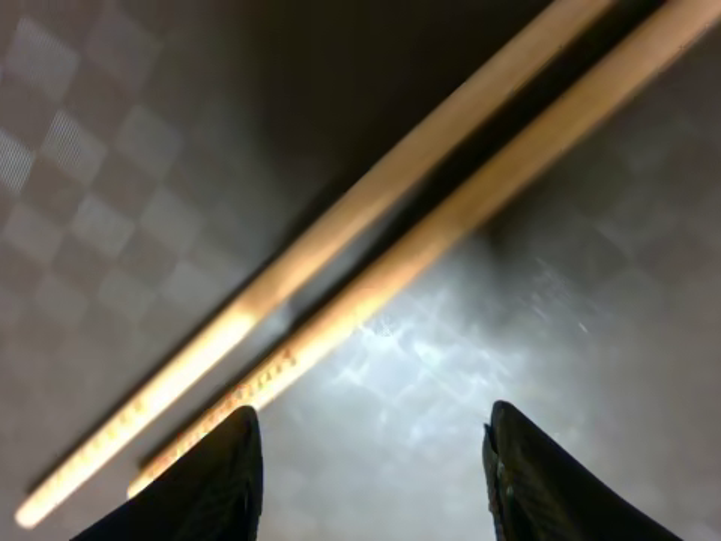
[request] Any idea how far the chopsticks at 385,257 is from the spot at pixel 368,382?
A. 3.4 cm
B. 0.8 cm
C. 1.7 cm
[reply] A. 3.4 cm
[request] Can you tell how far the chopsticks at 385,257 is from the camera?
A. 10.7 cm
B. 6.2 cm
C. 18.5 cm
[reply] A. 10.7 cm
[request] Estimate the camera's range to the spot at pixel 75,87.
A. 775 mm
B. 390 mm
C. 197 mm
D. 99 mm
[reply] D. 99 mm
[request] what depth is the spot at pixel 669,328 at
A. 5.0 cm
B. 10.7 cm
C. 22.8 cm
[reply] B. 10.7 cm
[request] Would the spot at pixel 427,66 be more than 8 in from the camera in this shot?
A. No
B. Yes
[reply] A. No
